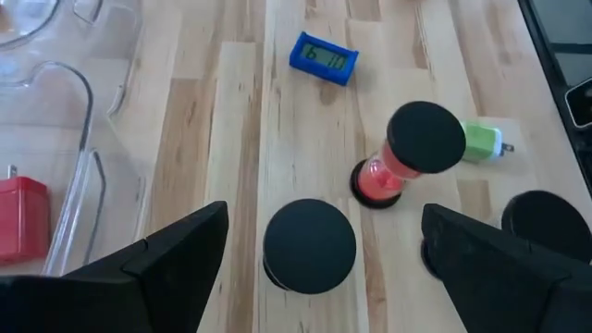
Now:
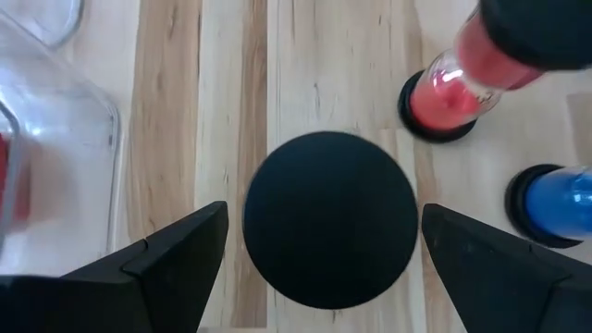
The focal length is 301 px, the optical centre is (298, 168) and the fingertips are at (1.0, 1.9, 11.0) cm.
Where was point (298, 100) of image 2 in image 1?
[280, 175]
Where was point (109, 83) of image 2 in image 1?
[140, 154]
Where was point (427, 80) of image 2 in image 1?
[367, 167]
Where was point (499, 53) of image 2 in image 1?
[398, 160]
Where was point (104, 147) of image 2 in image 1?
[131, 201]
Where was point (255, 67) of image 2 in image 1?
[250, 152]
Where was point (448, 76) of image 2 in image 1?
[379, 166]
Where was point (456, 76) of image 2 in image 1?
[384, 167]
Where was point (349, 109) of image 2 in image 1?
[316, 183]
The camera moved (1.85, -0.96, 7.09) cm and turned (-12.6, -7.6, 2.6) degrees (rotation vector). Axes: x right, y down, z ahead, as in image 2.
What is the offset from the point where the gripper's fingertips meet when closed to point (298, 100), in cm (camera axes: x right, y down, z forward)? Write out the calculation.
In image 1: (280, 175)
Lens distortion: small
Without the rotation = (280, 175) rotated by (12.6, 7.6, -2.6) degrees = (319, 108)
Disparity in x = 319 − 298 = 21 px
Pixels from centre = 319 − 298 = 21 px
Depth = (focal length × move right − pixels from centre × move ahead) ÷ disparity = (301 × 1.85 − 21 × 7.09) ÷ 21 = (556.85 − 148.89) ÷ 21 = 407.96 ÷ 21 = 19.4 cm
Right of the camera = (x − centre x) × depth ÷ focal length = (298 − 298) × 19.4 ÷ 301 = 0.0 cm
Down from the camera = (y − centre y) × depth ÷ focal length = (100 − 168) × 19.4 ÷ 301 = -4.4 cm
Offset = (right, down, depth) − fingertips = (0.0, -4.4, 19.4) − (1.0, 1.9, 11.0) = (-1.0, -6.3, 8.4) cm
If I closed now, would that point be between the fingertips? no
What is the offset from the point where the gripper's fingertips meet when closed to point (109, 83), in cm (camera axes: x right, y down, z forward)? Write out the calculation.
In image 1: (140, 154)
Lens distortion: small
Without the rotation = (140, 154) rotated by (12.6, 7.6, -2.6) degrees = (182, 95)
Disparity in x = 182 − 109 = 73 px
Pixels from centre = 182 − 298 = -116 px
Depth = (focal length × move right − pixels from centre × move ahead) ÷ disparity = (301 × 1.85 − (-116) × 7.09) ÷ 73 = (556.85 − (-822.44)) ÷ 73 = 1379.29 ÷ 73 = 18.9 cm
Right of the camera = (x − centre x) × depth ÷ focal length = (109 − 298) × 18.9 ÷ 301 = -11.9 cm
Down from the camera = (y − centre y) × depth ÷ focal length = (83 − 168) × 18.9 ÷ 301 = -5.3 cm
Offset = (right, down, depth) − fingertips = (-11.9, -5.3, 18.9) − (1.0, 1.9, 11.0) = (-12.9, -7.2, 7.9) cm
If I closed now, would that point be between the fingertips? no
